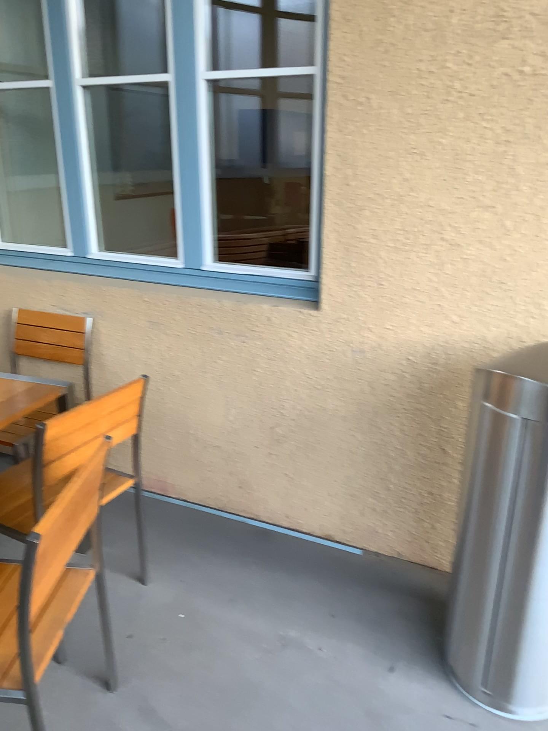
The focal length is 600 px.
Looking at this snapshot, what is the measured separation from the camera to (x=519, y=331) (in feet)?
6.46

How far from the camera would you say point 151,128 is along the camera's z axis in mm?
4332

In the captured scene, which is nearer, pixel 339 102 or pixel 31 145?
pixel 339 102

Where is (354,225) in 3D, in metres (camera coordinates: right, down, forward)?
(0.28, -0.46, 2.12)

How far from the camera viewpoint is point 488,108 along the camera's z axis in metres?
1.82

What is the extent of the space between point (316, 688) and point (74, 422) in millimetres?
1085

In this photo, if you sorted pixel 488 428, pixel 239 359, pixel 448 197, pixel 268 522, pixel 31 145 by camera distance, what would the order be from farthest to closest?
1. pixel 31 145
2. pixel 268 522
3. pixel 239 359
4. pixel 448 197
5. pixel 488 428

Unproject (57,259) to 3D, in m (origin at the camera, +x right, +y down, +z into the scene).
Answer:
(-1.01, -0.46, 2.82)

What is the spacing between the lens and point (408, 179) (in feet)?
6.53

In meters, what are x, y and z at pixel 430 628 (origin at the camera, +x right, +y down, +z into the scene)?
(0.55, 0.93, 2.08)

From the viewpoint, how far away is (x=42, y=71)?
3422mm

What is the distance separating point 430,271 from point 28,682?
1639 millimetres

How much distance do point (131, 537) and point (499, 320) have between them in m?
1.73

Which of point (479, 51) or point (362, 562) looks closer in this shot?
point (479, 51)

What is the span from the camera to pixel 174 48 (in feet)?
7.76

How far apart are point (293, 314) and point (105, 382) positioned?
41.2 inches

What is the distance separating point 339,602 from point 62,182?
8.80ft

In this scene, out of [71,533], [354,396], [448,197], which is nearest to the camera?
[71,533]

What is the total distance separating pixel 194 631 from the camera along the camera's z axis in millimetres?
2068

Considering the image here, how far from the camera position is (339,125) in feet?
6.74

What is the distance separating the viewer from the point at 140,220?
175 inches

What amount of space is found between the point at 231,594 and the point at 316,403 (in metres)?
0.79

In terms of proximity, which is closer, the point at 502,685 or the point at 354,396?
the point at 502,685
